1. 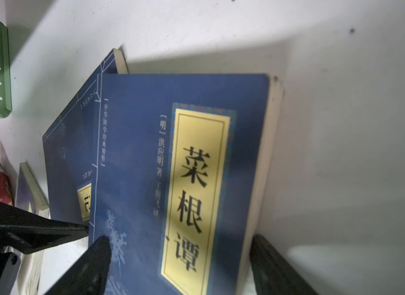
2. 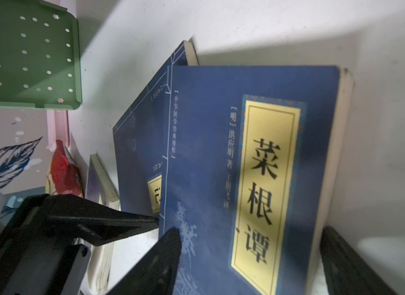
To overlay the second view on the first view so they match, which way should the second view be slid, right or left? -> left
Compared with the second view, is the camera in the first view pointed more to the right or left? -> right
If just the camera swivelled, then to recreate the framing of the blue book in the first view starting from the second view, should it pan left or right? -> right
